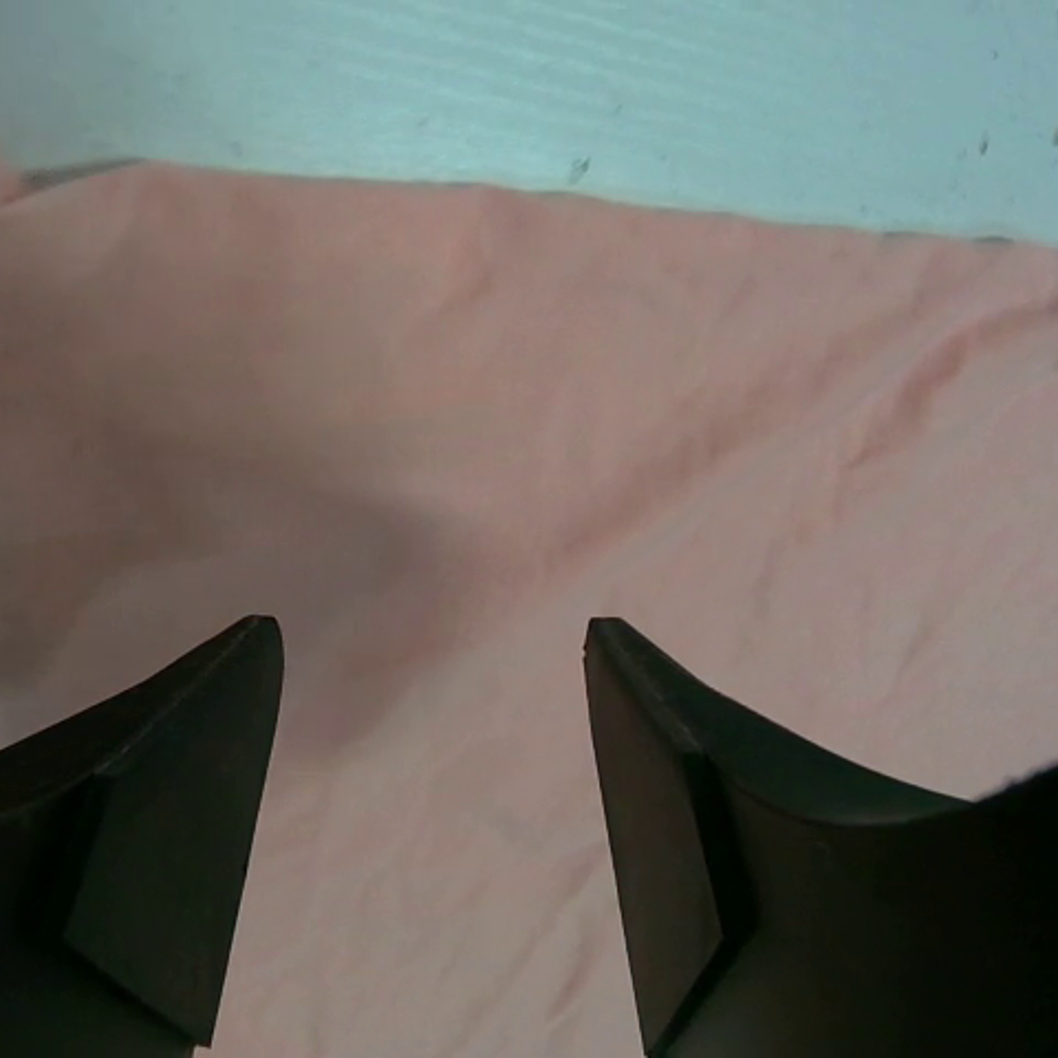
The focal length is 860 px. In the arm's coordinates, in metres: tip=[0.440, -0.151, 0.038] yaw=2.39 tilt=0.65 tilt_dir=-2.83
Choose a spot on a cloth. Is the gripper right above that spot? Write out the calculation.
Cloth: pixel (93, 419)
Where the gripper would land: (381, 574)
Gap right in the picture ~ -0.050 m
Gap up in the picture ~ 0.036 m
Picture right, in the arm's axes = (cos(yaw), sin(yaw)) = (cos(2.39), sin(2.39)) = (-0.731, 0.683)
Picture up, in the arm's axes = (-sin(yaw), cos(yaw)) = (-0.683, -0.731)
Move = gap right * picture right + gap up * picture up = -0.050 * (-0.731, 0.683) + 0.036 * (-0.683, -0.731) = (0.012, -0.060) m
New position = tip + move = (0.440, -0.151) + (0.012, -0.060) = (0.452, -0.211) m
Length of the move = sqrt(0.012**2 + (-0.060)**2) = 0.061 m
Lined up (within 0.02 m)? 0.061 >= 0.02, so no
